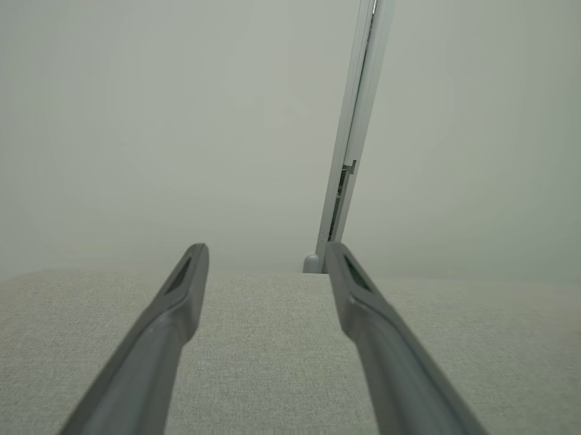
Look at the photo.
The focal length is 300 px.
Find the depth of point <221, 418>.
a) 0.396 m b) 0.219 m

b) 0.219 m

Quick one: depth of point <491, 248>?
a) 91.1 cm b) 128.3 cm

a) 91.1 cm

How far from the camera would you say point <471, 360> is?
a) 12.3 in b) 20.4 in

a) 12.3 in

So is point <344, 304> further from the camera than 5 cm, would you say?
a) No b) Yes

b) Yes

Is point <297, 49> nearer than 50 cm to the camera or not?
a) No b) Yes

a) No

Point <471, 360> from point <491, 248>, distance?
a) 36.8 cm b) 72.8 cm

b) 72.8 cm

